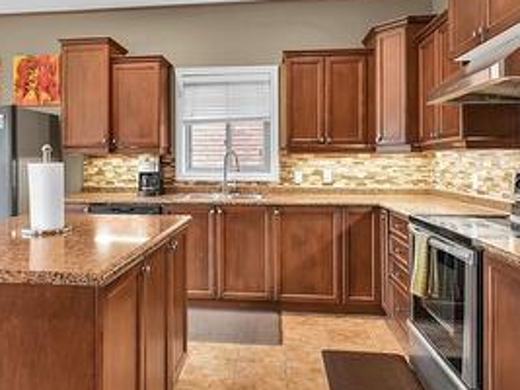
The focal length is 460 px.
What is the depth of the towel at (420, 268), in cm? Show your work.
Edge pixels: (421, 232), (418, 296)
Actual span ~ 36.8 cm
Span in the image = sqrt((421 - 418)**2 + (296 - 232)**2) = 64 px
Depth = focal length * actual span / span in the image = 460 * 36.8 / 64 = 264.5 cm
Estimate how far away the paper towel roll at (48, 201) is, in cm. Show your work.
Edge pixels: (45, 161), (46, 232)
Actual span ~ 29.7 cm
Span in the image = sqrt((46 - 45)**2 + (232 - 161)**2) = 71 px
Depth = focal length * actual span / span in the image = 460 * 29.7 / 71 = 192.4 cm
